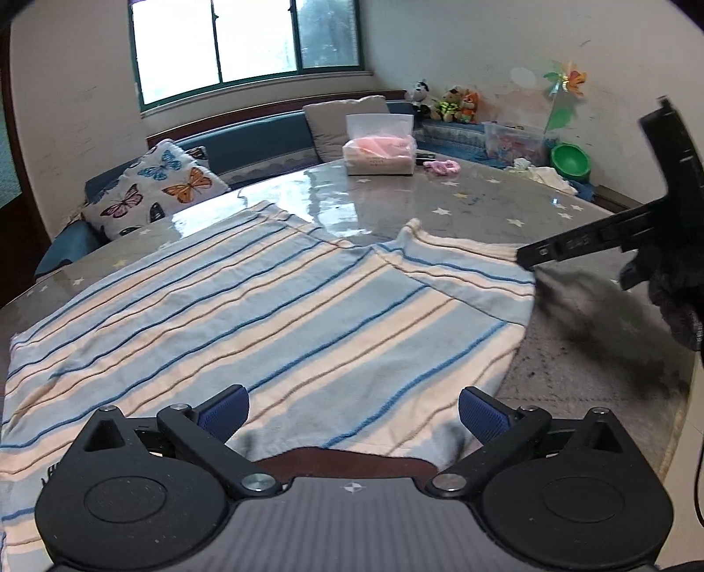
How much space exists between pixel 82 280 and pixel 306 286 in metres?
0.346

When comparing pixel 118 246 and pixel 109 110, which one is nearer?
pixel 118 246

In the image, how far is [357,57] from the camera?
7.732ft

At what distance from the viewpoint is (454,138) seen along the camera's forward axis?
6.166ft

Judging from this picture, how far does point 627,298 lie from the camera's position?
0.225m

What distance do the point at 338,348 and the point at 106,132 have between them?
1940 mm

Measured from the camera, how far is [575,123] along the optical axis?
1.303 m

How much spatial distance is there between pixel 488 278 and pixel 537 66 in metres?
1.994

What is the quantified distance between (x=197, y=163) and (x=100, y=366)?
1.484 m

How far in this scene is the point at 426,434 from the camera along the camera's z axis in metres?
0.155

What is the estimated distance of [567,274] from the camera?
0.851 feet

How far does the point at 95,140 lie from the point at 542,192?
2.002m

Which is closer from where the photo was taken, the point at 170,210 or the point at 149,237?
the point at 149,237

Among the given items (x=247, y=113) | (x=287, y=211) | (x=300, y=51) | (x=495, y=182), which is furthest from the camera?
(x=300, y=51)

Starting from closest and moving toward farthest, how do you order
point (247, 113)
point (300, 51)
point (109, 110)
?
point (109, 110)
point (247, 113)
point (300, 51)

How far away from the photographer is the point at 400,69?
84.08 inches

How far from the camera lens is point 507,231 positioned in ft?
1.056

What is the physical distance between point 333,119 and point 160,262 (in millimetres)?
1750

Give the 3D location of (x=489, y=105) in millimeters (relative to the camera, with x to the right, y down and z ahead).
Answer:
(895, -1345, 1723)

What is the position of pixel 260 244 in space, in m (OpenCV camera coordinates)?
(-0.100, -0.069, 0.338)

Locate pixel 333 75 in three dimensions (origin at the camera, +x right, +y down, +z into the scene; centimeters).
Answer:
(-16.7, -197.1, 225.6)

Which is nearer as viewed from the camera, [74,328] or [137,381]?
[137,381]

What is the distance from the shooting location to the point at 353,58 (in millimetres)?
2339
